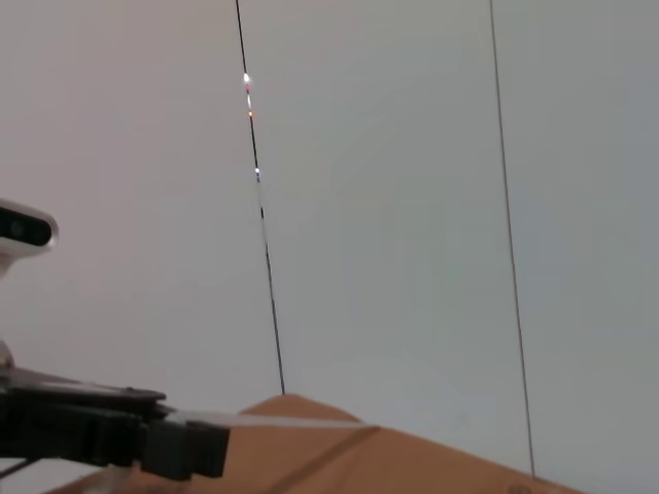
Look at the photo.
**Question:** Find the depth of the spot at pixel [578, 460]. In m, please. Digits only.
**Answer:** 0.642

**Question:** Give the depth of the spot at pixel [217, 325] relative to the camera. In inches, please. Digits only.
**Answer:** 38.6

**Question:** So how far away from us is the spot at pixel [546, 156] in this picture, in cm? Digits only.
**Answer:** 65.4

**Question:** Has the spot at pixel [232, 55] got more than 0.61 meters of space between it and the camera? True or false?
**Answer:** true

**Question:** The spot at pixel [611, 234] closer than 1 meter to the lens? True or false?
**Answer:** true

